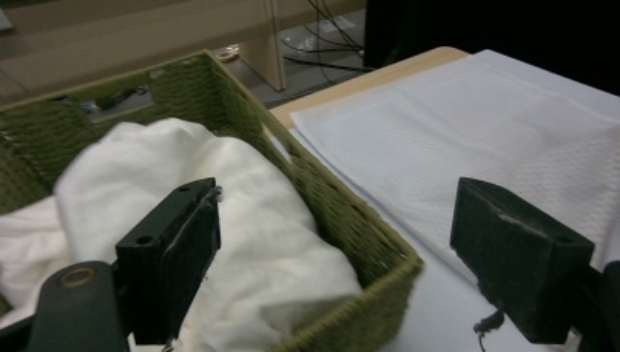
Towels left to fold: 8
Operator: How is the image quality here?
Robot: The image is rather dim and slightly blurry.
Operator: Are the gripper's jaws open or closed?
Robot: The gripper is open, with a wide gap between its two dark jaws.
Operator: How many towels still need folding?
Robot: 8 towels
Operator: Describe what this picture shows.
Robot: Two black gripper fingers are over a table with a green woven basket holding white cloth, next to more white cloth lying flat on the table.
Operator: What's the distance between the spot at (96, 153) and the basket near (369, 244), in centimeters?
Robot: It comes to 25.5 centimeters.
Operator: Work out how far the spot at (148, 250) is from the spot at (350, 144). Answer in centimeters.
Robot: 40.9 centimeters
Operator: The basket near (369, 244) vs the spot at (387, 196): is the first one farther from the camera? True or false?
Robot: false
